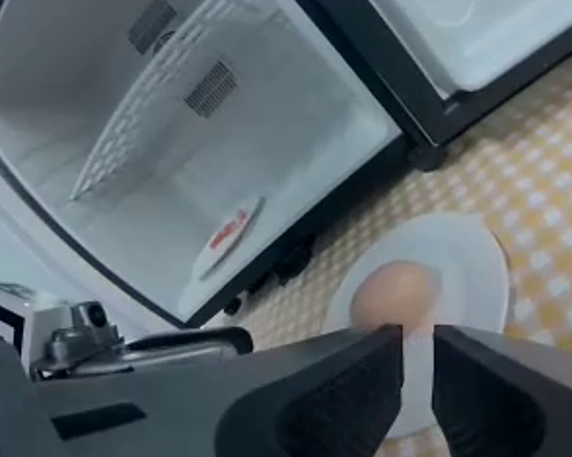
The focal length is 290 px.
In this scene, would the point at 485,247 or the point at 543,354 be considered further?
the point at 485,247

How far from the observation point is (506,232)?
144 mm

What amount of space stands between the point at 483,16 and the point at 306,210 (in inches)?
9.69

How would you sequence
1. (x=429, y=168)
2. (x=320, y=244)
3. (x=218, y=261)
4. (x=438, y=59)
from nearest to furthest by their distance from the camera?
(x=438, y=59) < (x=429, y=168) < (x=320, y=244) < (x=218, y=261)

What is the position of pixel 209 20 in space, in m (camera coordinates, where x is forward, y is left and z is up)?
(0.291, 0.099, 0.216)

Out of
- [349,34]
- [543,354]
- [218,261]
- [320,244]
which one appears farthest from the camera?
[218,261]

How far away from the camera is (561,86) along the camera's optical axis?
154mm

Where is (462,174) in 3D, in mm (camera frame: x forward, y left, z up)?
(213, -145, 45)

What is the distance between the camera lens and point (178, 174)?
0.557 meters

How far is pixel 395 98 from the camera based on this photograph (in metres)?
0.199

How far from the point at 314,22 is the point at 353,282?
0.733 ft

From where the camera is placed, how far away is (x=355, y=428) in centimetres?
8.7

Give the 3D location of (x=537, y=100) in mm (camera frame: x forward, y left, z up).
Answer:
(173, -209, 111)

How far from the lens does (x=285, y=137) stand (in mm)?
489

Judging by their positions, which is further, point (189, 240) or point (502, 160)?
point (189, 240)

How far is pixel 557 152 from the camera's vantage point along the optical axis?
0.437ft

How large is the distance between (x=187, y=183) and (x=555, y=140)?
1.833 ft

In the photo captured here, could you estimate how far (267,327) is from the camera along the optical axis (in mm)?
353

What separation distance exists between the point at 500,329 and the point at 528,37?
0.174 meters

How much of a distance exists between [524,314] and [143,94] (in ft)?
1.349

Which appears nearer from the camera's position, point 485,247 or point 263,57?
point 485,247

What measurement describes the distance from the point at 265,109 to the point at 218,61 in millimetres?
107

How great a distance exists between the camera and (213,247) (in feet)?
1.612
